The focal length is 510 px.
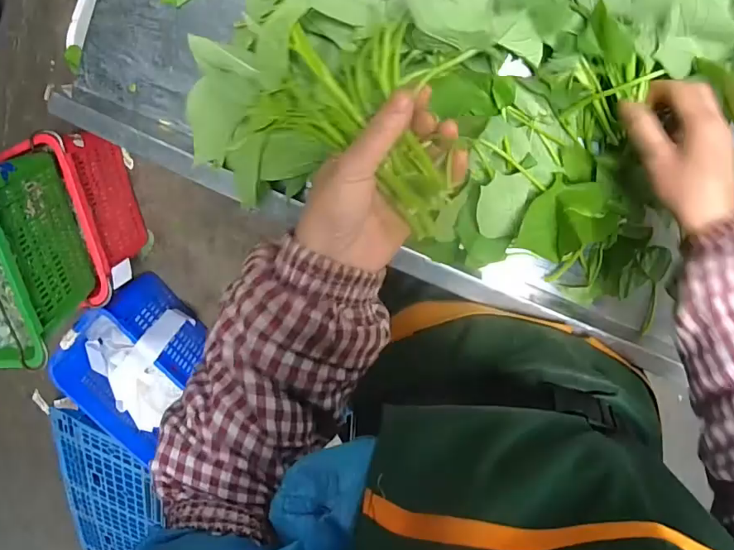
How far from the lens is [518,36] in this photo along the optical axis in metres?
0.289

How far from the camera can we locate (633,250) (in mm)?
407

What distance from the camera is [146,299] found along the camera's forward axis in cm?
130.5

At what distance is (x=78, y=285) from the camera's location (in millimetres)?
1091

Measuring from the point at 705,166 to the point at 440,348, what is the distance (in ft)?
0.777

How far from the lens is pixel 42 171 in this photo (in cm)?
95.9

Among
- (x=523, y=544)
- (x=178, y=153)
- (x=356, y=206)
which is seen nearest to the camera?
(x=523, y=544)

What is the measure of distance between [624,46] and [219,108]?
11.82 inches

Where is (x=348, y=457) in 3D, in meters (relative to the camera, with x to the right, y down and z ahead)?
(-0.011, 0.090, 0.242)

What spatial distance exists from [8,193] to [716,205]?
44.15 inches

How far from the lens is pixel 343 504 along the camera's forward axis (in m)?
0.213

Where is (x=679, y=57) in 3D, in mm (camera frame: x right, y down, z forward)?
(225, -159, 296)

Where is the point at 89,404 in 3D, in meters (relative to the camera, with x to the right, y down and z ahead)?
(-0.911, 0.424, 1.442)

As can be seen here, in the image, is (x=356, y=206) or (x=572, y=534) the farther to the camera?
(x=356, y=206)

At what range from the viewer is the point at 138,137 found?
40.2cm

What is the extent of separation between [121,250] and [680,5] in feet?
4.132

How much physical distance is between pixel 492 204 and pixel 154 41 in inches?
13.01

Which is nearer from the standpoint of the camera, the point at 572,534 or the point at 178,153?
the point at 572,534

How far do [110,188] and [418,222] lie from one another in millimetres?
1134

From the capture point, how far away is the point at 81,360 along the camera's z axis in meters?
1.401

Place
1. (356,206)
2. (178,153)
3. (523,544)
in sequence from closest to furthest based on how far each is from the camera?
(523,544) → (356,206) → (178,153)

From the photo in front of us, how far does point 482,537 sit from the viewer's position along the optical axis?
0.191 m
